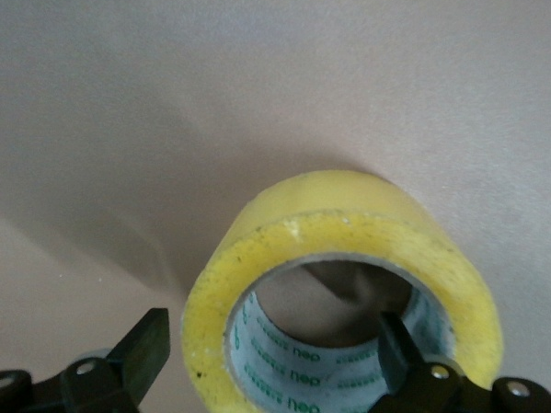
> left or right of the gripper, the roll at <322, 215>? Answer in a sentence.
The roll at <322, 215> lies to the gripper's right.
